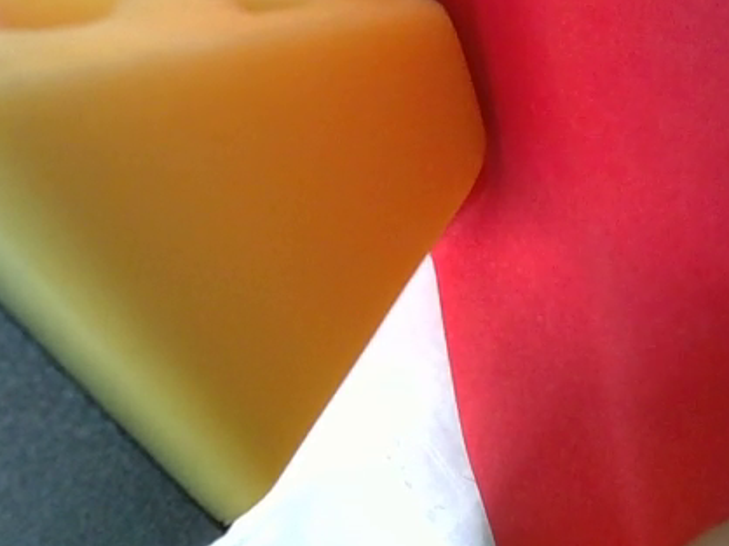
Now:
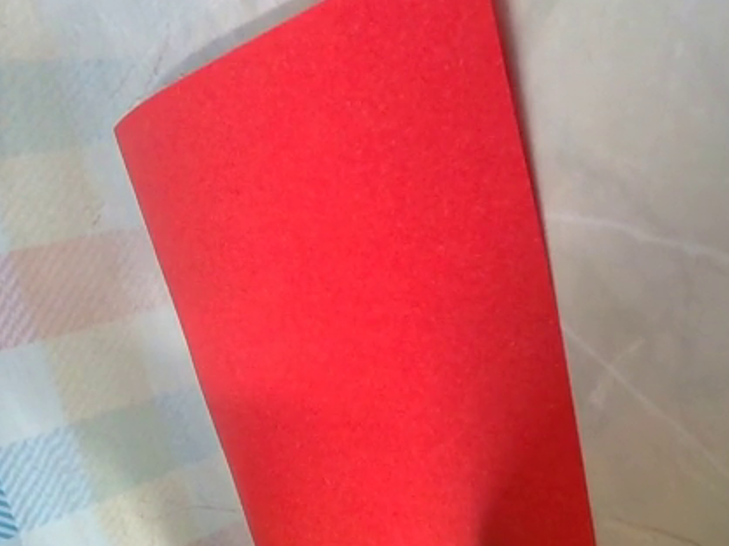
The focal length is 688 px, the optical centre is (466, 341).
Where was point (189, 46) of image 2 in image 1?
out of view
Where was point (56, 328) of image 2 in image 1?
out of view
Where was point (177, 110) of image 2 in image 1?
out of view
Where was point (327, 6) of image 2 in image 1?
out of view
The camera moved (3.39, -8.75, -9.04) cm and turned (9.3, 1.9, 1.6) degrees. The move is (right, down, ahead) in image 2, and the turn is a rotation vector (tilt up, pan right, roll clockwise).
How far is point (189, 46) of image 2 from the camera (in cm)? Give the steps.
In image 1: out of view, so can't triangulate
Depth by eye ≈ 11.4 cm
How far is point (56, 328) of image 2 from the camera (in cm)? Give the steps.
In image 1: out of view, so can't triangulate
Depth by eye ≈ 25.1 cm
